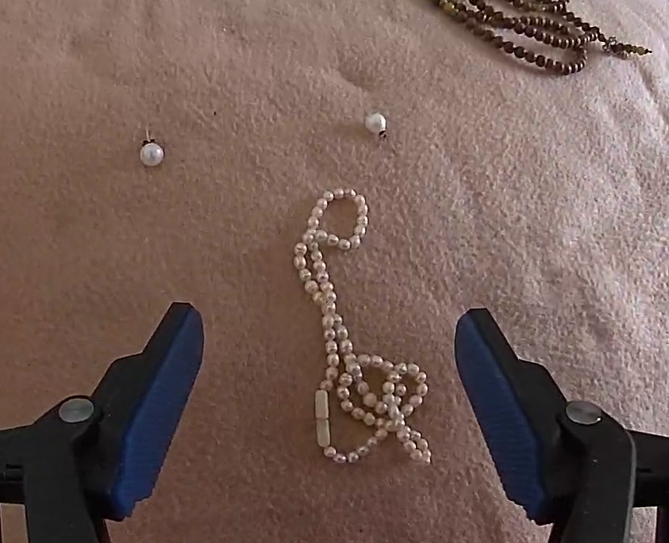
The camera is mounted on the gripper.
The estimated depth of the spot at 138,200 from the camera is 16.7 centimetres.
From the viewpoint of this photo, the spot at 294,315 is 16.6 centimetres away.
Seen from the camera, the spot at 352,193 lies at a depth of 18.5 centimetres.
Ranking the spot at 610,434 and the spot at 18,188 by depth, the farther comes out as the spot at 18,188.
